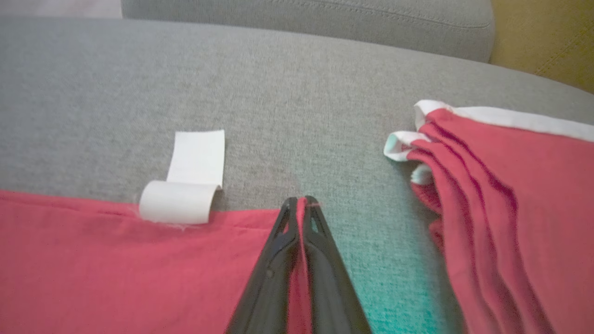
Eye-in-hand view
> From where this photo was taken, how far away is the point at <190, 216>?
~9.1 centimetres
> Distance of the point at <417, 310> from the lens?
~9.3 centimetres
> From this vantage point, how far off is the point at <527, 223>?
~7.4 centimetres
> Looking at this photo, what's the depth of the point at <57, 243>?
~8.5 centimetres
> please estimate depth for the point at <381, 182>
~11.9 centimetres
> is the point at <434, 37> more distant from the lens than the point at <180, 52>
yep
